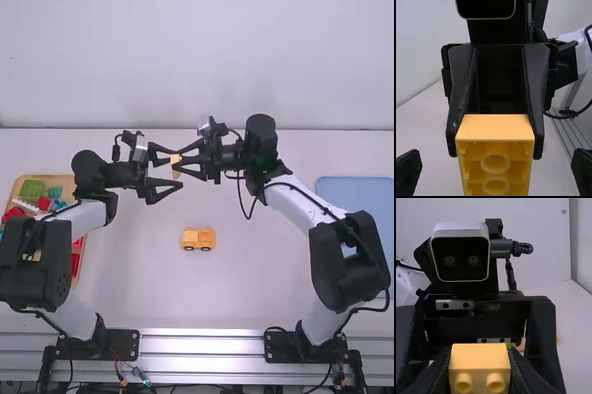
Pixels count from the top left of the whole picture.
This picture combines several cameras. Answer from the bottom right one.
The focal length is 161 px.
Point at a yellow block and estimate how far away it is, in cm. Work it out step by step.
Pixel: (479, 357)
Edges: (448, 368), (510, 368)
Size in the image = 510 − 448 = 62 px
Physical size ≈ 3.1 cm
Depth = focal length × physical size ÷ size in the image = 161 × 3.1 ÷ 62 = 8.1 cm
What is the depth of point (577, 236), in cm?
68.2
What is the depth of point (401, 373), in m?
0.098
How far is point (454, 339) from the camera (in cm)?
16.2
